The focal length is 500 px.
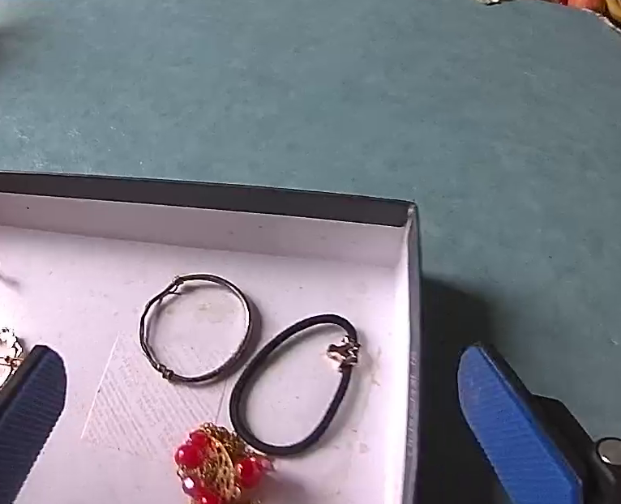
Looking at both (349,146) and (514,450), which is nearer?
(514,450)

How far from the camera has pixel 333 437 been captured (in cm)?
17.7

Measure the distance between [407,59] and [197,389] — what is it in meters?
0.272

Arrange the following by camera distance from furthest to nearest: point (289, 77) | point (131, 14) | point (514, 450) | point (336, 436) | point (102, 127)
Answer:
point (131, 14) → point (289, 77) → point (102, 127) → point (336, 436) → point (514, 450)

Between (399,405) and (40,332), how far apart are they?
0.507ft

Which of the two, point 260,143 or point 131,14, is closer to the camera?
point 260,143

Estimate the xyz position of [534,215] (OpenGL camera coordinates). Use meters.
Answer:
(0.121, 0.018, -0.250)

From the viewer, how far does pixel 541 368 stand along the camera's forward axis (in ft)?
0.645

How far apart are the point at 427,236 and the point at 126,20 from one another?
32.3cm

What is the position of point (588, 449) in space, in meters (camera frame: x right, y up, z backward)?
(0.050, -0.036, -0.074)

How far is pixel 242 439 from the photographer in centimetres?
17.3

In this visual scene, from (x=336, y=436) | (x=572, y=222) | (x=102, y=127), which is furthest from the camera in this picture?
(x=102, y=127)

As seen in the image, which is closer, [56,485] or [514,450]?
[514,450]

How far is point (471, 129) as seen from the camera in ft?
0.956

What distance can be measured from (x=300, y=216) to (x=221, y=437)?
0.308 ft

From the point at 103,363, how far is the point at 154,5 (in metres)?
0.345

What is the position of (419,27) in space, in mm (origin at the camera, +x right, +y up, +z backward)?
(93, 180, -372)

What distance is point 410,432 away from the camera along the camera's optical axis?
147 mm

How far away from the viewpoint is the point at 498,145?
0.284 meters

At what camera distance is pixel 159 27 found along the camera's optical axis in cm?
37.1

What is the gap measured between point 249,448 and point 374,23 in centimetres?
33.6

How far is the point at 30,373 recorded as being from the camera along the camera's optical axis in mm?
92

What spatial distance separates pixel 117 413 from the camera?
178mm
